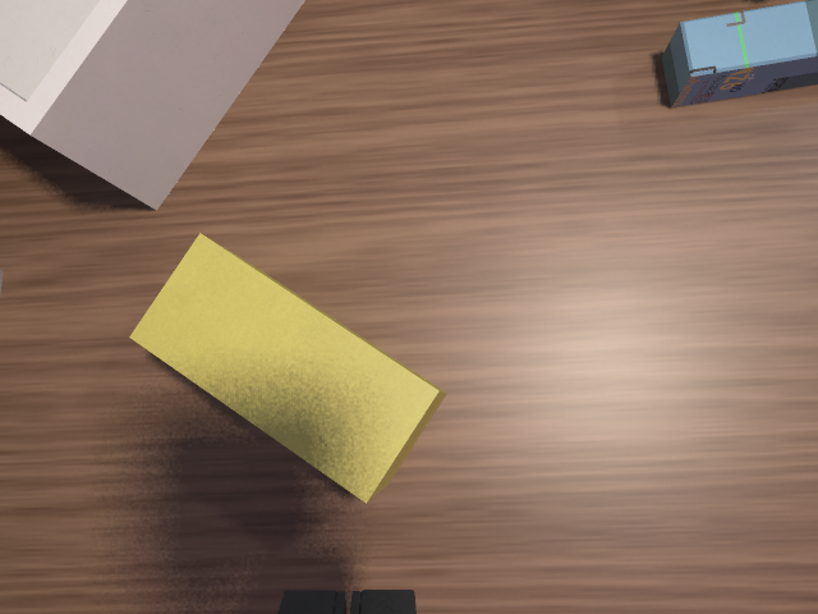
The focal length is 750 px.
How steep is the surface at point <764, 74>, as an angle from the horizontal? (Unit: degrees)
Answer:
90
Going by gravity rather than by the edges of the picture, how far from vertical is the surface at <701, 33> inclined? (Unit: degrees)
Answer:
90
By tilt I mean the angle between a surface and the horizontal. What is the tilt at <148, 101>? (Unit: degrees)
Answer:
90
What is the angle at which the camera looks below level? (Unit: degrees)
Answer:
81
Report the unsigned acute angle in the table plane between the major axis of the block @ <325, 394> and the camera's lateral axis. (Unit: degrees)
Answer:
33
